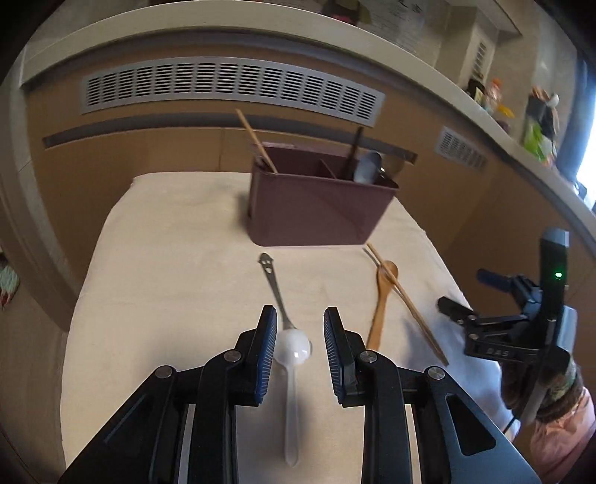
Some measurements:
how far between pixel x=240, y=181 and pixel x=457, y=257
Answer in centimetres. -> roughly 83.5 cm
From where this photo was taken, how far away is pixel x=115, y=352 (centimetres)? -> Pixel x=115, y=352 sits about 14.5 cm away.
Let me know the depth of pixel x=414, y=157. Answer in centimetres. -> About 47.6 cm from the camera.
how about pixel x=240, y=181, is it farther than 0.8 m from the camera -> no
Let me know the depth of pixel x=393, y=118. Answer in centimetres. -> Roughly 39.1 cm.
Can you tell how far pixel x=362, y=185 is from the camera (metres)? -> Estimated at 0.250 m.
